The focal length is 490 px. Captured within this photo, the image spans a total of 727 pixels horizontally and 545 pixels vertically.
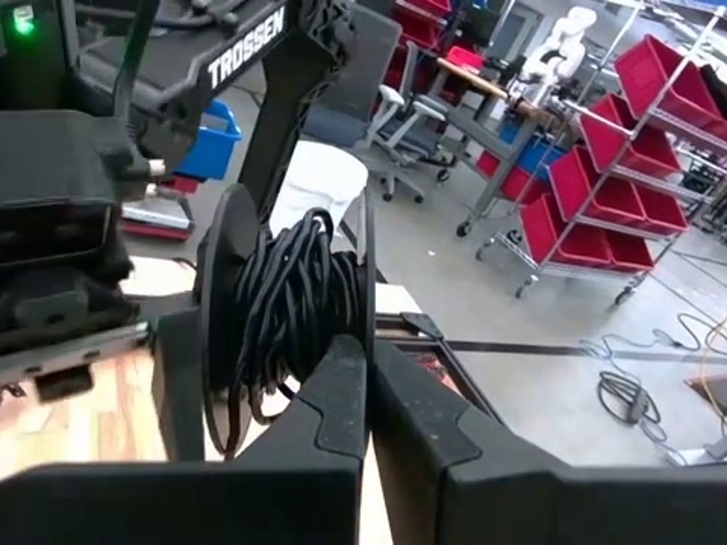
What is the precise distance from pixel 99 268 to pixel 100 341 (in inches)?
1.13

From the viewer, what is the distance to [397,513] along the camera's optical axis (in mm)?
80

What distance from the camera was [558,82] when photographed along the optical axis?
3.295 metres

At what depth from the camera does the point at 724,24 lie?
264.6 cm

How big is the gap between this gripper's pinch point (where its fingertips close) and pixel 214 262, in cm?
4.2

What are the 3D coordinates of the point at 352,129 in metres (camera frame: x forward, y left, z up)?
(2.858, 0.072, 0.831)

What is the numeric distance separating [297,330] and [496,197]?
12.161ft

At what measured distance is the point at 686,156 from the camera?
3.573 m

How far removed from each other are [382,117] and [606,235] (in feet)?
5.617

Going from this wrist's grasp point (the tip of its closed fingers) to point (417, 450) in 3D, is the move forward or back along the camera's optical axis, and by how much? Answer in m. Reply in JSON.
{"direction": "back", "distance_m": 0.040}

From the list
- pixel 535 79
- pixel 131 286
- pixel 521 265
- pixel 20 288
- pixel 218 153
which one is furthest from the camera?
pixel 521 265

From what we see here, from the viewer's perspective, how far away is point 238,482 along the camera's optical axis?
0.034m

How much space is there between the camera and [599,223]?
10.373 feet

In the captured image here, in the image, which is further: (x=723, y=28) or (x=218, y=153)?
(x=723, y=28)

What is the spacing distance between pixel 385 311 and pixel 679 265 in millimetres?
5529

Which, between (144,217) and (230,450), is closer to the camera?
(230,450)

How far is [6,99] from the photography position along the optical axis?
0.547ft

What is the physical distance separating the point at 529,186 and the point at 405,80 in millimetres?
1130

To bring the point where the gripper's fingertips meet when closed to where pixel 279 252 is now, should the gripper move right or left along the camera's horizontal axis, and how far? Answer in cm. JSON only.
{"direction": "left", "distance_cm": 2.2}

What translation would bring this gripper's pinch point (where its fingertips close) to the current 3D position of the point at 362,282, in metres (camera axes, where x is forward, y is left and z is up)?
(0.010, 0.001, 0.017)

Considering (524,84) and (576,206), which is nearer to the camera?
(576,206)

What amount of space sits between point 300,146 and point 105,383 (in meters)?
1.554

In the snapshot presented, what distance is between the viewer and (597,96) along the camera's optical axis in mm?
3164

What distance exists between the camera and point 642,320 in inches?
149.45

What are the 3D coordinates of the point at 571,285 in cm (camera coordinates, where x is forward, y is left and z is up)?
(378.6, -153.7, -9.6)

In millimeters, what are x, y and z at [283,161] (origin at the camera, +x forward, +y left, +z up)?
(497, 82, 114)

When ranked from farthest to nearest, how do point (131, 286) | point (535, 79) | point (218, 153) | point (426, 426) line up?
point (535, 79), point (218, 153), point (131, 286), point (426, 426)
